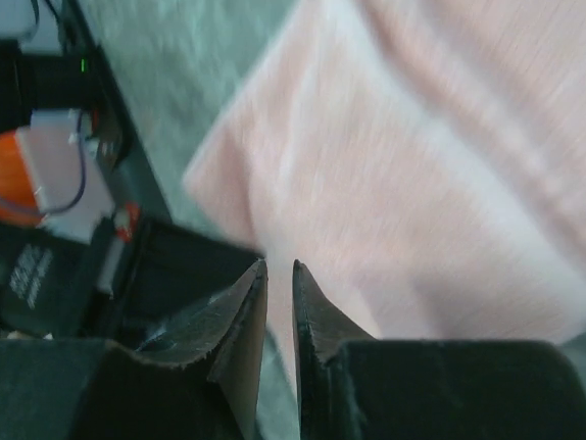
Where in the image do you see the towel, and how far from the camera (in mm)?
(448, 163), 170 mm

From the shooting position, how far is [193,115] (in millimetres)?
318

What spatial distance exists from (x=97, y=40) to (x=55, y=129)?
0.27 metres

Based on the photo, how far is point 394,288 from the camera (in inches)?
8.11

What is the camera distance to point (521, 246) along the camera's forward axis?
0.509 ft

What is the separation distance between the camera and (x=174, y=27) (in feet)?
1.02

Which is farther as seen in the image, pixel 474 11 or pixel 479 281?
pixel 479 281

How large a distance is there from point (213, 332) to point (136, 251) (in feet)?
0.52

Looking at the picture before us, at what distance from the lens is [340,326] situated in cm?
8.7

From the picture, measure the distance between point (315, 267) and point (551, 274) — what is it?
5.10 inches

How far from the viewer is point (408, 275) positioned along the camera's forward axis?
19.8 cm

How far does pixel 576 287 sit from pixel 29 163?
1.01 m

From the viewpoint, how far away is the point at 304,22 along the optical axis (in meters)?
0.21

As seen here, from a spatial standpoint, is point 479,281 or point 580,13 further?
point 479,281

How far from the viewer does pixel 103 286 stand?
0.685 feet

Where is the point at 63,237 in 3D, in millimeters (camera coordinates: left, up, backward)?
(130, -10, -226)

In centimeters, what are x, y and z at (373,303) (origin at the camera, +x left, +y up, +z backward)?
(-4.4, -4.6, -21.9)
